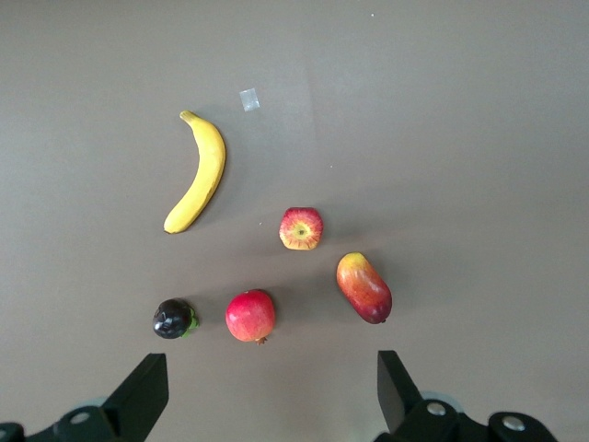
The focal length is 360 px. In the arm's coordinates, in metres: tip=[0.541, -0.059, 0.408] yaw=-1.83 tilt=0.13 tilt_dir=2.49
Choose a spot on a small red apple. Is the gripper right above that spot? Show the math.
Small red apple: pixel (301, 226)
Spot straight below the gripper: (302, 217)
Error right in the image ≈ -0.002 m
Error up in the image ≈ -0.013 m
Image right, in the arm's axes = (cos(yaw), sin(yaw)) = (cos(-1.83), sin(-1.83)) = (-0.256, -0.967)
Image up, in the arm's axes = (-sin(yaw), cos(yaw)) = (0.967, -0.256)
Move = error right × image right + error up × image up = -0.002 × (-0.256, -0.967) + (-0.013) × (0.967, -0.256) = (-0.012, 0.005) m
Goal = tip + move = (0.541, -0.059) + (-0.012, 0.005) = (0.529, -0.054) m
Length of the move = √((-0.012)² + 0.005²) = 0.013 m
Lined up (within 0.02 m)? 0.013 < 0.02, so yes
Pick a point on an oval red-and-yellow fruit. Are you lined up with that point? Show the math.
Oval red-and-yellow fruit: pixel (363, 285)
Spot straight below the gripper: (302, 217)
Error right in the image ≈ 0.091 m
Error up in the image ≈ -0.107 m
Image right, in the arm's axes = (cos(yaw), sin(yaw)) = (cos(-1.83), sin(-1.83)) = (-0.256, -0.967)
Image up, in the arm's axes = (-sin(yaw), cos(yaw)) = (0.967, -0.256)
Move = error right × image right + error up × image up = 0.091 × (-0.256, -0.967) + (-0.107) × (0.967, -0.256) = (-0.127, -0.061) m
Goal = tip + move = (0.541, -0.059) + (-0.127, -0.061) = (0.414, -0.120) m
Length of the move = √((-0.127)² + (-0.061)²) = 0.141 m
Lined up (within 0.02 m)? 0.141 ≥ 0.02, so no
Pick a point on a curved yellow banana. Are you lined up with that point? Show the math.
Curved yellow banana: pixel (189, 207)
Spot straight below the gripper: (302, 217)
Error right in the image ≈ -0.172 m
Error up in the image ≈ 0.012 m
Image right, in the arm's axes = (cos(yaw), sin(yaw)) = (cos(-1.83), sin(-1.83)) = (-0.256, -0.967)
Image up, in the arm's axes = (-sin(yaw), cos(yaw)) = (0.967, -0.256)
Move = error right × image right + error up × image up = -0.172 × (-0.256, -0.967) + 0.012 × (0.967, -0.256) = (0.056, 0.163) m
Goal = tip + move = (0.541, -0.059) + (0.056, 0.163) = (0.597, 0.104) m
Length of the move = √(0.056² + 0.163²) = 0.172 m
Lined up (within 0.02 m)? 0.172 ≥ 0.02, so no
